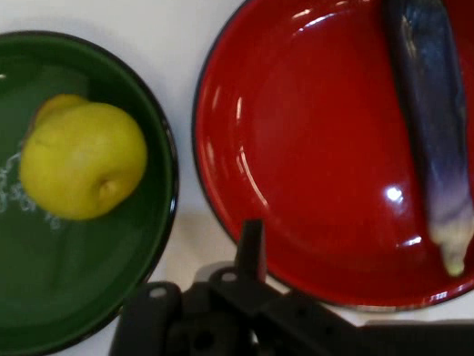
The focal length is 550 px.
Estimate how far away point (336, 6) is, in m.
0.407
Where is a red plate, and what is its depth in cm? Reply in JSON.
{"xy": [302, 119], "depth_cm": 39.6}
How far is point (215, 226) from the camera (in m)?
0.389
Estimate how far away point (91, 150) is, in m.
0.348
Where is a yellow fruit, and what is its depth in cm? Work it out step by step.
Location: (81, 160)
Endpoints: (64, 219), (102, 103)
Size in pixels = sqrt((102 - 64)^2 + (219 - 103)^2) = 122 px
Physical size: about 7.9 cm
Distance = focal length * physical size / size in pixels = 550 * 7.9 / 122 = 35.6 cm
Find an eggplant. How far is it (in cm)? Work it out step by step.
Location: (432, 110)
Endpoints: (408, 129), (467, 117)
Size in pixels = sqrt((467 - 408)^2 + (129 - 117)^2) = 60 px
Physical size: about 3.9 cm
Distance = focal length * physical size / size in pixels = 550 * 3.9 / 60 = 35.8 cm
